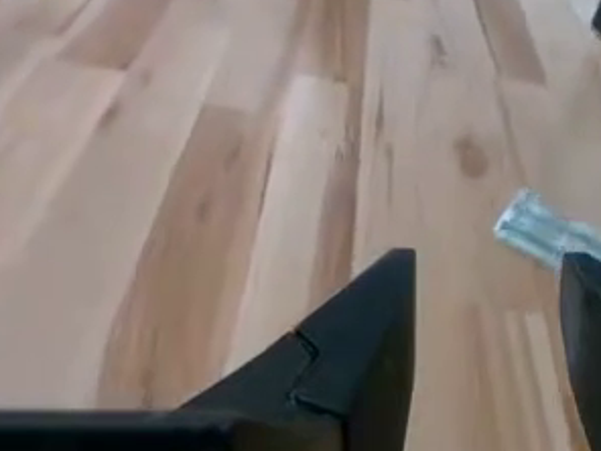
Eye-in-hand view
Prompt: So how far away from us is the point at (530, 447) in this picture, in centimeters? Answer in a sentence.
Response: The point at (530, 447) is at a depth of 23.9 centimeters.

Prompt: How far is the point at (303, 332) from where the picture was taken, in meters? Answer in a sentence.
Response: The point at (303, 332) is at a depth of 0.078 meters.

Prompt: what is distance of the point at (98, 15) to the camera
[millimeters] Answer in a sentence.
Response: The distance from the camera to the point at (98, 15) is 427 millimeters.

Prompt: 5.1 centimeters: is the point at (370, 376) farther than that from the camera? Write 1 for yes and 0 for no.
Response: 1

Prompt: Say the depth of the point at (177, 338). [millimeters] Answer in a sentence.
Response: The estimated depth of the point at (177, 338) from the camera is 263 millimeters.

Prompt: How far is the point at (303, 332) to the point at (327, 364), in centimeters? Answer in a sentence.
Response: The Euclidean distance from the point at (303, 332) to the point at (327, 364) measures 0.9 centimeters.

